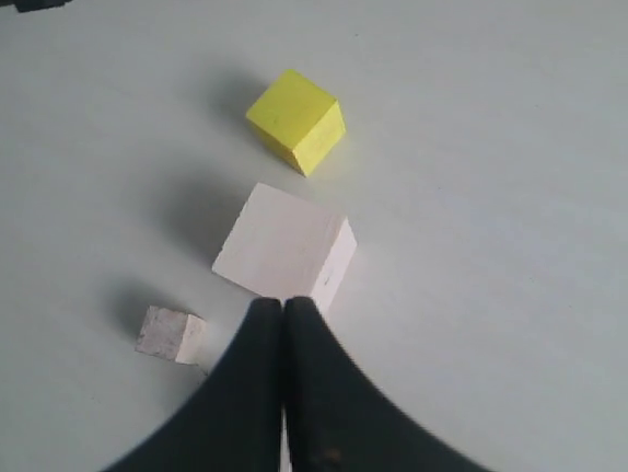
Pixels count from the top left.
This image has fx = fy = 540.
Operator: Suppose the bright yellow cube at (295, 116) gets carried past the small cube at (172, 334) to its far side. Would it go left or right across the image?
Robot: left
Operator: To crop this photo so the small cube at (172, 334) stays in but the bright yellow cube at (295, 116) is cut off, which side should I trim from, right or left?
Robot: right
